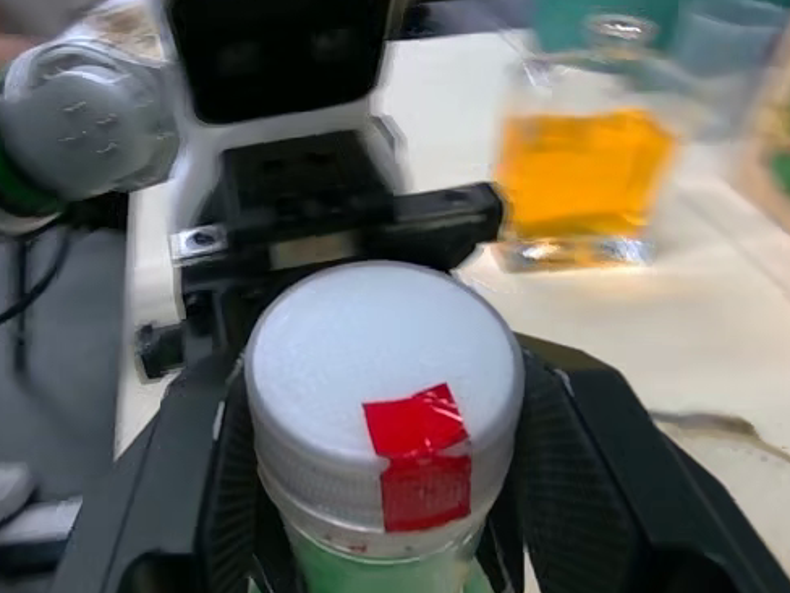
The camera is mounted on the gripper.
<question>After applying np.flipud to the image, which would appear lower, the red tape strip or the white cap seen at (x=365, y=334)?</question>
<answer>The white cap</answer>
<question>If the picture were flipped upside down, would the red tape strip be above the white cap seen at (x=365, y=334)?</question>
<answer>Yes</answer>
